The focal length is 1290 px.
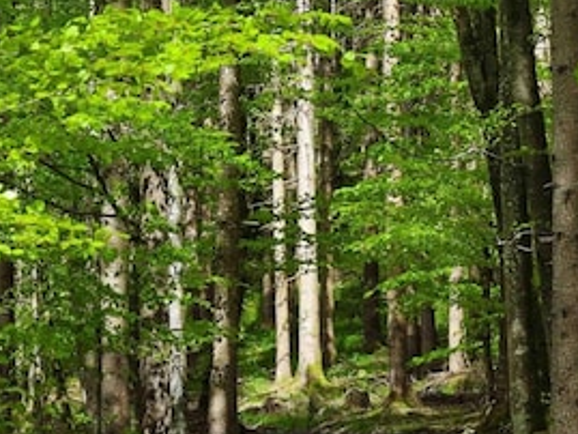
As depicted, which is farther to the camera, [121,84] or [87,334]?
[87,334]

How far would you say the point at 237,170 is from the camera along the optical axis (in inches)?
763

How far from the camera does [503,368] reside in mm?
22459

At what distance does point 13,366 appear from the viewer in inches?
582

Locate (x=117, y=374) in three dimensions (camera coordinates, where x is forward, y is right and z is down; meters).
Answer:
(18.49, -2.48, 2.28)

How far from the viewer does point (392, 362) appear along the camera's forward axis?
99.9ft

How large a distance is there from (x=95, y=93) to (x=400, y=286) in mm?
17491

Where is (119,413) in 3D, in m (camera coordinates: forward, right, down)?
(18.84, -2.50, 2.90)

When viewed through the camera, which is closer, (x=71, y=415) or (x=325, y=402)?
(x=71, y=415)

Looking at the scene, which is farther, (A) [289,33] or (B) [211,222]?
(B) [211,222]

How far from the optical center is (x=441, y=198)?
22.0 meters

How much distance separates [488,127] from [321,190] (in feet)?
46.5

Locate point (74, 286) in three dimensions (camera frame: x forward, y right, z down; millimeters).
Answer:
(13057, -2182, 712)

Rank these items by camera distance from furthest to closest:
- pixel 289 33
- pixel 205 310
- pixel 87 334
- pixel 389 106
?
pixel 389 106 > pixel 205 310 > pixel 87 334 > pixel 289 33

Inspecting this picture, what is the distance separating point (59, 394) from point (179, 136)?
341 centimetres

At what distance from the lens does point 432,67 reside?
918 inches

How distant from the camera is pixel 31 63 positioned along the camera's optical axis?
6.84 m

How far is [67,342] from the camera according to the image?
10.9 m

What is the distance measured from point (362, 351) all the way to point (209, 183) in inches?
1056

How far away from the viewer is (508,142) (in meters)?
19.4

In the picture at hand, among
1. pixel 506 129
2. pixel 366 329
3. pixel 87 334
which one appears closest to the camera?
pixel 87 334

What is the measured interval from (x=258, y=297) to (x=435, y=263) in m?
25.5

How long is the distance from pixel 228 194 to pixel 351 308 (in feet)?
96.3
